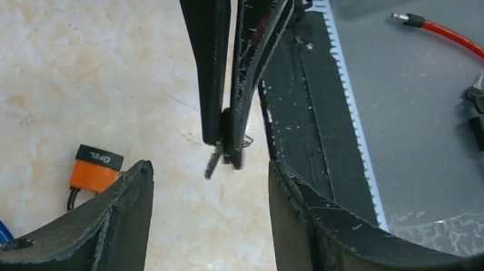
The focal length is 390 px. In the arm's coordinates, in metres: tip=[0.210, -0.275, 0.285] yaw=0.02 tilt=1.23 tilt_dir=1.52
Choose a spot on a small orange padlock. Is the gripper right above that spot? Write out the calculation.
Small orange padlock: pixel (97, 162)
Spot straight below the gripper: (160, 230)
Offset right in the picture ≈ -0.067 m
Offset up in the picture ≈ 0.061 m
Picture right, in the arm's axes = (cos(yaw), sin(yaw)) = (cos(0.02), sin(0.02)) = (1.000, 0.020)
Picture up, in the arm's axes = (-sin(yaw), cos(yaw)) = (-0.020, 1.000)
Move = offset right × picture right + offset up × picture up = -0.067 × (1.000, 0.020) + 0.061 × (-0.020, 1.000) = (-0.068, 0.060) m
Goal = tip + move = (0.210, -0.275) + (-0.068, 0.060) = (0.142, -0.215) m
Distance to move = √((-0.068)² + 0.060²) = 0.091 m
Lined up (within 0.02 m)? 0.091 ≥ 0.02, so no
